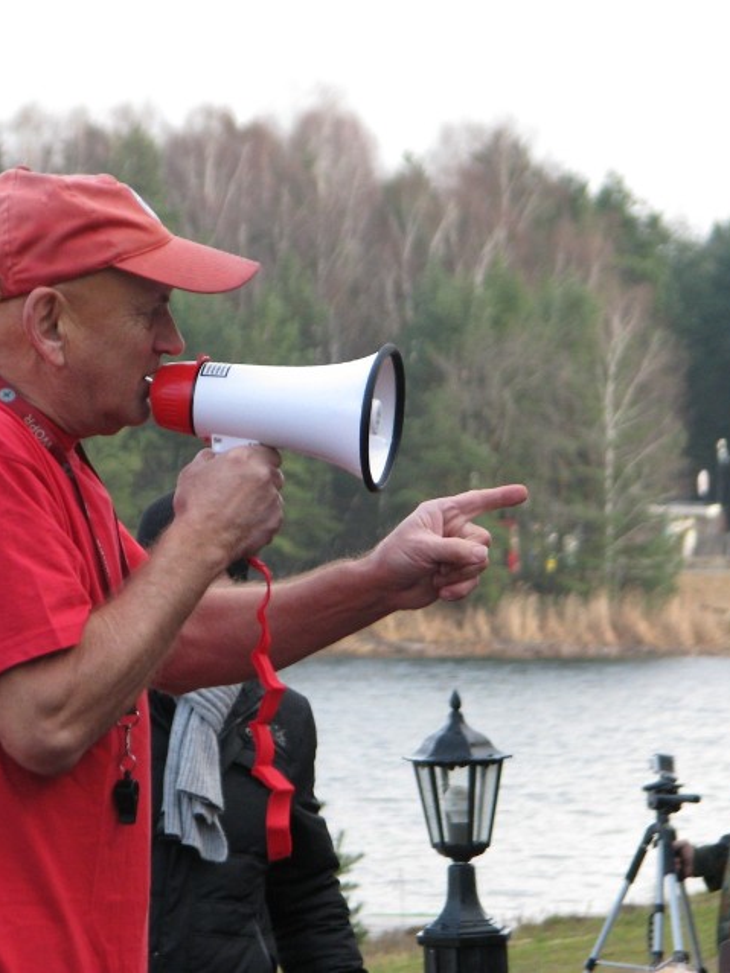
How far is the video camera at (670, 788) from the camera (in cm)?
1256.7
